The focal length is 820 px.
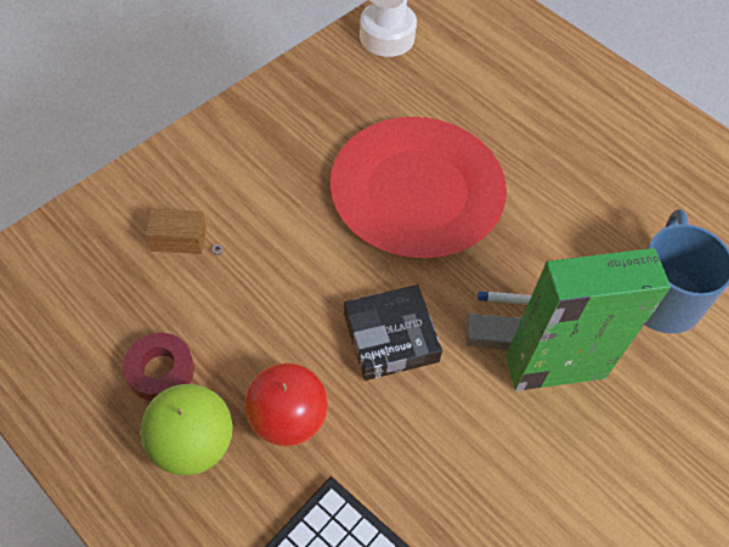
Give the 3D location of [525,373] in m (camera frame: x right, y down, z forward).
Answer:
(0.148, 0.092, 0.751)

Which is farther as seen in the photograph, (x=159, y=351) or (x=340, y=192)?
(x=340, y=192)

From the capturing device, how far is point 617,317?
678 mm

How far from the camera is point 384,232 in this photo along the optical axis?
863 mm

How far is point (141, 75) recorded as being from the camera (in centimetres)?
211.5

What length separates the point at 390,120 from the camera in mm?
939

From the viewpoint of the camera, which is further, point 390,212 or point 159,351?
point 390,212

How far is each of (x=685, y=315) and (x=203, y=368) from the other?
469 millimetres

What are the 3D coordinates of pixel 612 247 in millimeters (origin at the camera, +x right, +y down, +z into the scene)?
(266, -28, 877)

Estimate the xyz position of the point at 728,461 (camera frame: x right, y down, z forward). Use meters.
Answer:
(0.337, 0.174, 0.758)

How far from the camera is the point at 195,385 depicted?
71.5cm

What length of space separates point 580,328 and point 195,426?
0.332m

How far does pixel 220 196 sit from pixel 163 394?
267 mm

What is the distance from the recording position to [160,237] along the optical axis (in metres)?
0.830

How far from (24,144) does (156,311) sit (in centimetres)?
136.8

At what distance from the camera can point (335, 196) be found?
0.881 meters

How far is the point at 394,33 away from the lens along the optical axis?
98.4cm

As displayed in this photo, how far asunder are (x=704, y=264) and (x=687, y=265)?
0.073 feet

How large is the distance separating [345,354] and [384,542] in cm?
18.7

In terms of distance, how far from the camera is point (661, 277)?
0.648 metres
